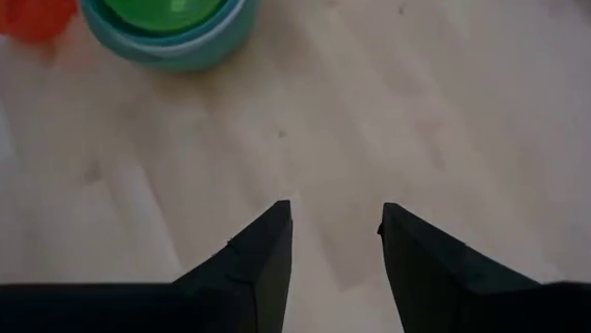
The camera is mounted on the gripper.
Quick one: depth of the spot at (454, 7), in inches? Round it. 13 in.
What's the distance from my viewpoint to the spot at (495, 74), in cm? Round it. 32 cm.
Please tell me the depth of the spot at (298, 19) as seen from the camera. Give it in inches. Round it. 14 in.
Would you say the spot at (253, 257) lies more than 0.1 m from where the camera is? No.
